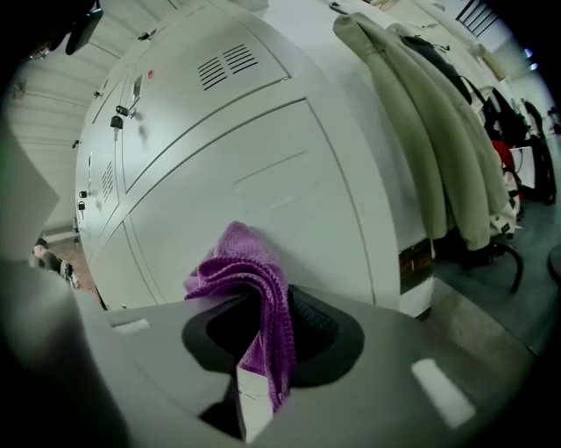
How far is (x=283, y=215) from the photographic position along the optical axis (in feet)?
0.36

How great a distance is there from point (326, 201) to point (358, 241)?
4.6cm

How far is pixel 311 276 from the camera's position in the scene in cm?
11.6

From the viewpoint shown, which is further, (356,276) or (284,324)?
(356,276)

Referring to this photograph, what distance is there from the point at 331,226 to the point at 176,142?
183 mm

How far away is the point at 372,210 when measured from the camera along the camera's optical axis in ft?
0.33

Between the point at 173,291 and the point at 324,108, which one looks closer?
the point at 324,108

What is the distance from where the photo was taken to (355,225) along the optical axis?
105mm

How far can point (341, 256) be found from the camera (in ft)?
0.36

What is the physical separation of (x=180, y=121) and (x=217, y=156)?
0.256ft

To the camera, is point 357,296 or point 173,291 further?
point 173,291

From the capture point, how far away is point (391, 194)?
0.47 meters

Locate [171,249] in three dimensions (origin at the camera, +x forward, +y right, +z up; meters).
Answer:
(0.131, -0.128, -0.034)

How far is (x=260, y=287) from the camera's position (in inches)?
3.68

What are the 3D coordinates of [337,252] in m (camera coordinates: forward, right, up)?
(0.110, 0.052, -0.027)

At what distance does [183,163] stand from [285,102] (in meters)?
0.12

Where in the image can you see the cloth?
(276, 317)

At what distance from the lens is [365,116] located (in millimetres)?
438
